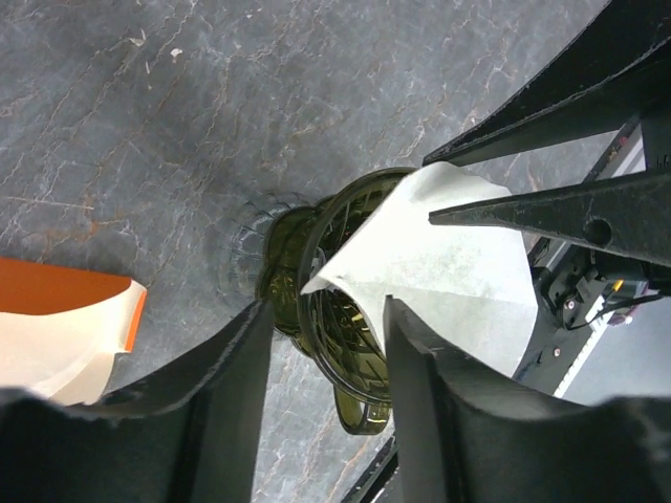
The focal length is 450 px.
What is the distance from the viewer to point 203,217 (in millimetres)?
327

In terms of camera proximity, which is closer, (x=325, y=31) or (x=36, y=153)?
(x=36, y=153)

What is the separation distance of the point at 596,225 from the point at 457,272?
0.077m

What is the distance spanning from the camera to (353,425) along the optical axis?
0.690 feet

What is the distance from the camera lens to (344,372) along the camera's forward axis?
0.194 meters

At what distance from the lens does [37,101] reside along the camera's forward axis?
0.911 ft

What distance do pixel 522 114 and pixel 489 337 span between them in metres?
0.103

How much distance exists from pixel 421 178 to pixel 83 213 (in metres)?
0.228

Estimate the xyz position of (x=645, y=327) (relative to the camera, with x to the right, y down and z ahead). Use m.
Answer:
(0.402, 0.099, 0.585)

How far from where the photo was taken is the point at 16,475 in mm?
31

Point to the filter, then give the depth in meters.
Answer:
(452,263), 0.194 meters

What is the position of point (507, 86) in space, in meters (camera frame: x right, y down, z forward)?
(0.177, -0.170, 0.464)

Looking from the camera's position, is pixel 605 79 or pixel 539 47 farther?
pixel 539 47

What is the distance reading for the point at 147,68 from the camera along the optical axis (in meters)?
0.307

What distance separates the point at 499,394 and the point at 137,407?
0.056 m

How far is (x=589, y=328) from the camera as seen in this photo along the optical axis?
52.8 cm

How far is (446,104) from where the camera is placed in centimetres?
42.8

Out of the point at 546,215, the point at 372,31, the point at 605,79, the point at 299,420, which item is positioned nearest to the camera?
the point at 605,79
